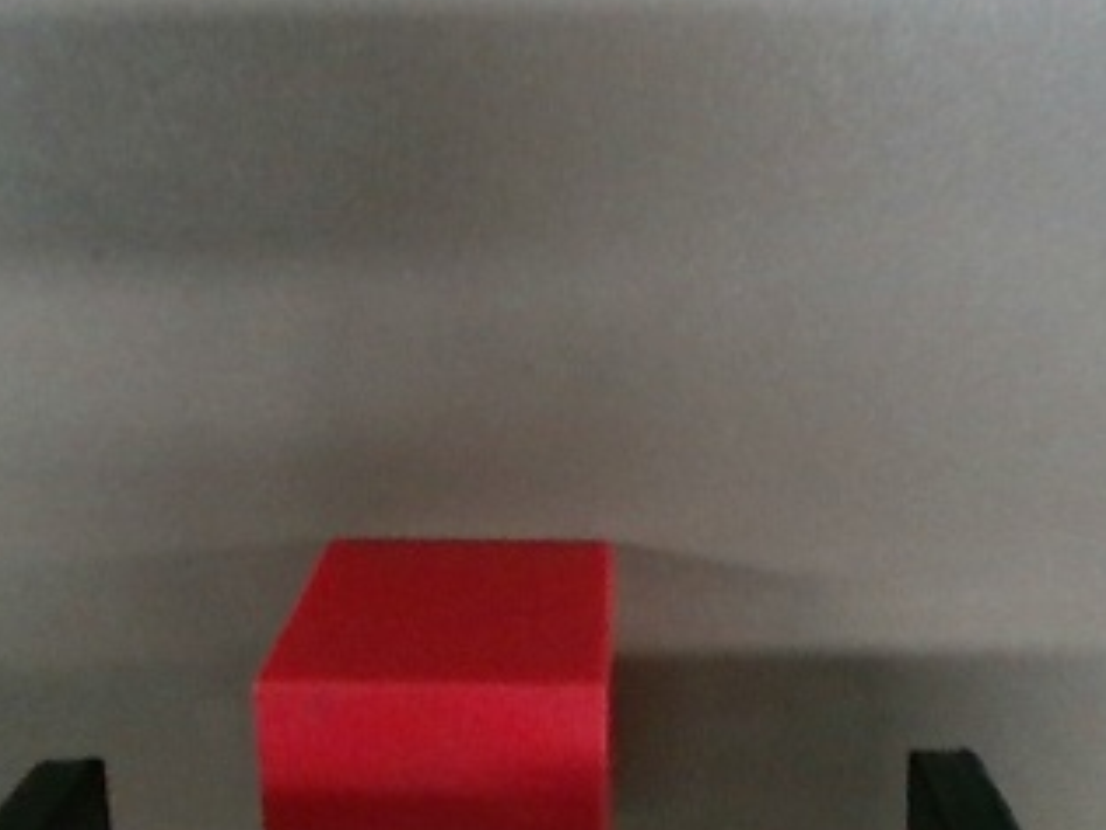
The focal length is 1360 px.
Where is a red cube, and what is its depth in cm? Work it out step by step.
Pixel: (432, 684)
Edge pixels: (260, 761), (607, 761)
Size in the image = 607 − 260 = 347 px
True size ≈ 3.4 cm
Distance from the camera = focal length × true size ÷ size in the image = 1360 × 3.4 ÷ 347 = 13.3 cm
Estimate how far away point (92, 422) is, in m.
0.159
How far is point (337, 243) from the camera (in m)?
0.153
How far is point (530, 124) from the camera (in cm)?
15.0
